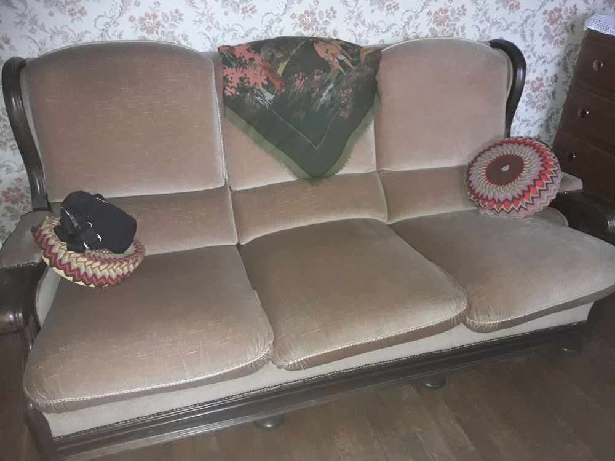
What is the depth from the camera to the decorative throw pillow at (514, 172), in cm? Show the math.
Opposite edges: (465, 177), (561, 177)
Actual size across the line of sight ~ 37.3 cm
Apparent size = 561 - 465 = 96 px
Focal length ~ 500 px
Depth = focal length * actual size / apparent size = 500 * 37.3 / 96 = 194.3 cm
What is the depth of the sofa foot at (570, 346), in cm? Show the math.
Opposite edges: (560, 346), (583, 345)
Actual size across the line of sight ~ 7.7 cm
Apparent size = sqrt((583 - 560)**2 + (346 - 345)**2) = 23 px
Depth = focal length * actual size / apparent size = 500 * 7.7 / 23 = 167.4 cm
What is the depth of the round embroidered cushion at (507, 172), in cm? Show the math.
Opposite edges: (465, 177), (561, 177)
Actual size across the line of sight ~ 37.3 cm
Apparent size = 561 - 465 = 96 px
Depth = focal length * actual size / apparent size = 500 * 37.3 / 96 = 194.3 cm
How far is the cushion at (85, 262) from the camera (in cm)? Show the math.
Opposite edges: (32, 230), (141, 262)
Actual size across the line of sight ~ 33.2 cm
Apparent size = sqrt((141 - 32)**2 + (262 - 230)**2) = 114 px
Depth = focal length * actual size / apparent size = 500 * 33.2 / 114 = 145.6 cm
